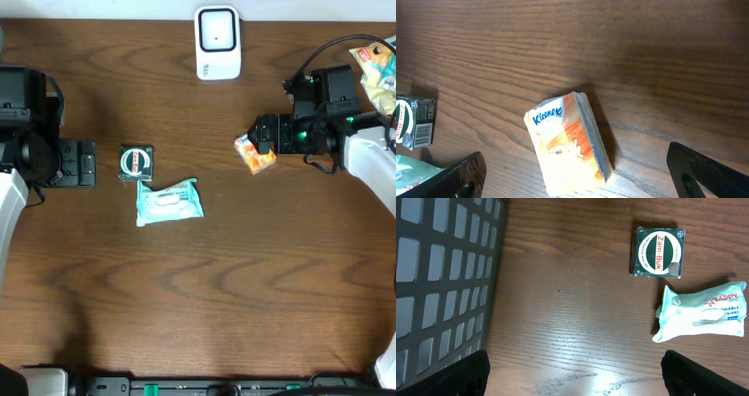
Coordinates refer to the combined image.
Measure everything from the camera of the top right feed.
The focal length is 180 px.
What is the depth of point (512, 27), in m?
0.195
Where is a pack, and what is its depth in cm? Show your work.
Location: (569, 143)
Endpoints: (536, 155), (599, 134)
Apparent size = sqrt((599 - 536)^2 + (155 - 134)^2) = 66 px
True size: about 5.4 cm
Depth = focal length * true size / apparent size = 180 * 5.4 / 66 = 14.7 cm
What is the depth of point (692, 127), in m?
0.130
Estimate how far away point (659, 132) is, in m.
0.138
